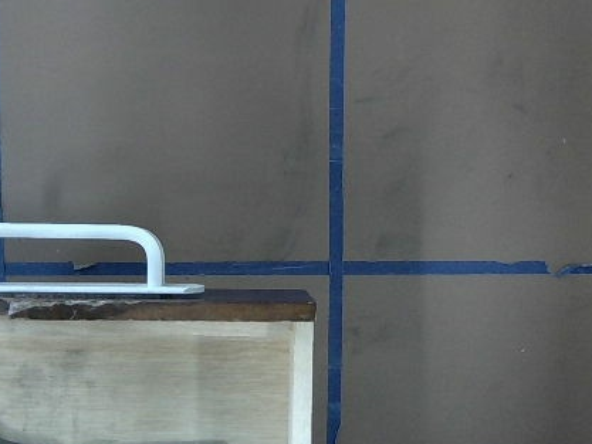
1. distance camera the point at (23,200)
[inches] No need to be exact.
approx. 18 inches
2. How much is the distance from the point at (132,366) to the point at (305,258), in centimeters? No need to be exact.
approx. 16 centimeters
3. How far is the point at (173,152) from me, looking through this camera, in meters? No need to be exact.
approx. 0.47 meters
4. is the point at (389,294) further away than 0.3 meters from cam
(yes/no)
yes
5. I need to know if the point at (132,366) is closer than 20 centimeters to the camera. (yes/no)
no
